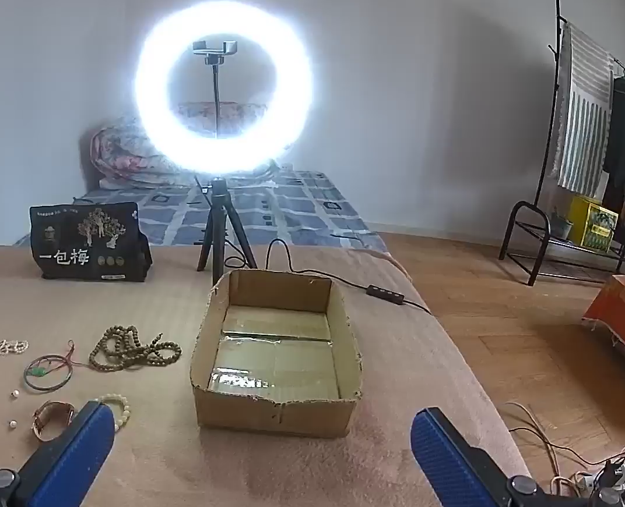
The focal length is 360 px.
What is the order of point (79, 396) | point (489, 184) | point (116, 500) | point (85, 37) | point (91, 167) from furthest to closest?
point (489, 184)
point (91, 167)
point (85, 37)
point (79, 396)
point (116, 500)

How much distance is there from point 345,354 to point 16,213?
93.9 centimetres

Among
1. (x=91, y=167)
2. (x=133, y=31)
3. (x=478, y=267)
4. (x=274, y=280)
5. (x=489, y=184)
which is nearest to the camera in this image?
(x=274, y=280)

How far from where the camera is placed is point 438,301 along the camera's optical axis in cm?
138.3

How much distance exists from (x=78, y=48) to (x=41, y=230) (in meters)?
0.899

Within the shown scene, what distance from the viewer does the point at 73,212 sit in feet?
1.763

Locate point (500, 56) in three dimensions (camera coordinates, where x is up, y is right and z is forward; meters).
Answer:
(1.189, 1.147, 1.684)

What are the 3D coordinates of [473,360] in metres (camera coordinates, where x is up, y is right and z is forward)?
(-0.324, 0.533, 1.045)

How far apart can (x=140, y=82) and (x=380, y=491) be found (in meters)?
0.623

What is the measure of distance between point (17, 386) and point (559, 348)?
1.624 m

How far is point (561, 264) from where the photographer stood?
205.7 centimetres

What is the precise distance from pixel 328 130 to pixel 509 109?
3.782 feet

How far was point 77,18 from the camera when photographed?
0.876 meters

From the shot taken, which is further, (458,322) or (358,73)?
(358,73)

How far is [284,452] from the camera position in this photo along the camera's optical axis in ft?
1.048

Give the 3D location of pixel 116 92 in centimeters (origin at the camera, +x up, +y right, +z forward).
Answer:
(79.8, -87.4, 138.5)

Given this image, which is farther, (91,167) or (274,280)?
(91,167)

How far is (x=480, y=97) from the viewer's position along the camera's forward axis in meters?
1.780

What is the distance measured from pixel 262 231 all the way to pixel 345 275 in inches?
11.95

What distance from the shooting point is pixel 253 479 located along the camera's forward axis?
0.933 ft

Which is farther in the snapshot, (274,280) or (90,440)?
(274,280)

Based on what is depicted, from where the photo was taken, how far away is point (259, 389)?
39.0 cm

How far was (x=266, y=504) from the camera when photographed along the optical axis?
26.2cm
